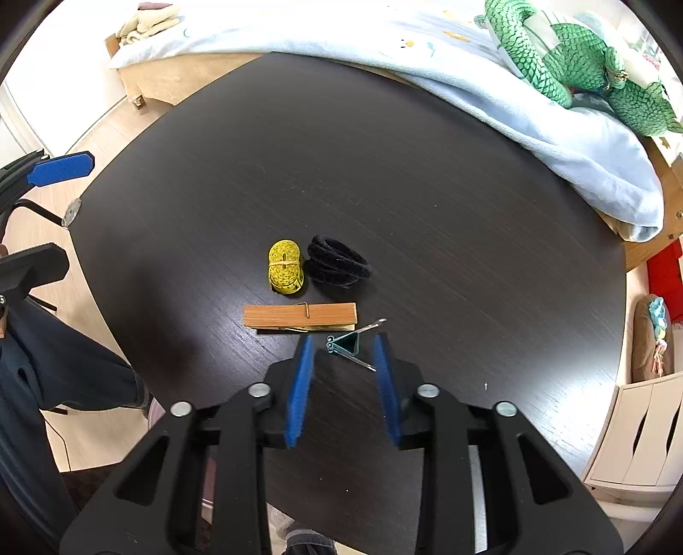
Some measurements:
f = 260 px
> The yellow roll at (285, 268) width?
I'd estimate 0.019m.
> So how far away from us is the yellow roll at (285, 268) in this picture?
Around 0.145m.
